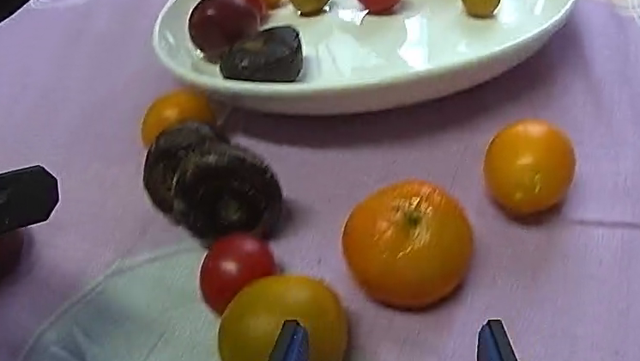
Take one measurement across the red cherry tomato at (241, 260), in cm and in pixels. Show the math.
Physical size ≈ 2.8 cm
Opposite edges: (200, 291), (266, 242)
Apparent size = √((266 − 200)² + (291 − 242)²) = 82 px
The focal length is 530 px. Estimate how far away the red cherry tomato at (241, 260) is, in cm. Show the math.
Distance from the camera = focal length × physical size / apparent size = 530 × 2.8 / 82 = 18.1 cm
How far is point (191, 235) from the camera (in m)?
0.211
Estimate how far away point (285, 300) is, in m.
0.148
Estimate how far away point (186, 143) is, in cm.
20.2
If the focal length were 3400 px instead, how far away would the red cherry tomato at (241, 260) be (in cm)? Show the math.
Distance from the camera = focal length × physical size / apparent size = 3400 × 2.8 / 82 = 116.1 cm
